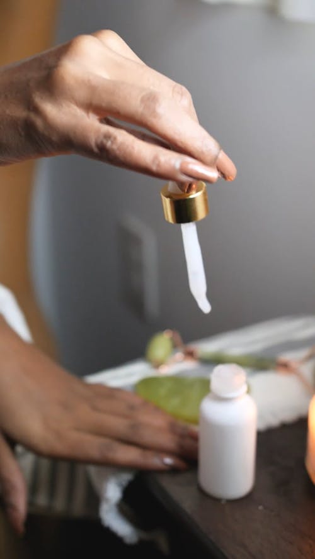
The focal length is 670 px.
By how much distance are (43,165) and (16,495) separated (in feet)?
3.18

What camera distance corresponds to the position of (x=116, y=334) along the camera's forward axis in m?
1.50

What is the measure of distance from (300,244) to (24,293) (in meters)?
0.65

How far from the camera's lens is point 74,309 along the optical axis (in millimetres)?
1613

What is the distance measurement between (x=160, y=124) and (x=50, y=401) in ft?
1.23

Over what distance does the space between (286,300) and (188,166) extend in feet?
2.18

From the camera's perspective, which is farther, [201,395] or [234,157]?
[234,157]

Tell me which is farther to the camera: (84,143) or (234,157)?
(234,157)

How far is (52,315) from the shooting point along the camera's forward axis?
1.67m

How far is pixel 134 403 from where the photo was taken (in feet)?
2.21

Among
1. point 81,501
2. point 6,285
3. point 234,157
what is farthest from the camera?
point 6,285

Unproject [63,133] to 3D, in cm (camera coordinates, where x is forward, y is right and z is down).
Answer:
(39, -5, -8)

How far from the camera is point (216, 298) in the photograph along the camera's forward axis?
3.52 ft

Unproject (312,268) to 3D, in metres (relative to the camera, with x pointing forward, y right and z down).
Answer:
(0.96, 0.22, -0.02)

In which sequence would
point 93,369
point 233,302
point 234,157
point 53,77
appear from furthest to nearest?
point 93,369 > point 233,302 > point 234,157 > point 53,77

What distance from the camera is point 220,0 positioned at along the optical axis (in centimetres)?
90

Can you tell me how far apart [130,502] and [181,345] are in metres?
0.22

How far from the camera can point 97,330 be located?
61.0 inches

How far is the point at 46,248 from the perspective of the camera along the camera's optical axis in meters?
1.62

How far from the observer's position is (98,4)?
1.06 metres

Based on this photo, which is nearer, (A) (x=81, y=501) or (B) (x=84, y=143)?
(B) (x=84, y=143)

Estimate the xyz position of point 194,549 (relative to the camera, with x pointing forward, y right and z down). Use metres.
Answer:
(0.60, 0.03, 0.24)

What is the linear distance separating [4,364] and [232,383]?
261 mm
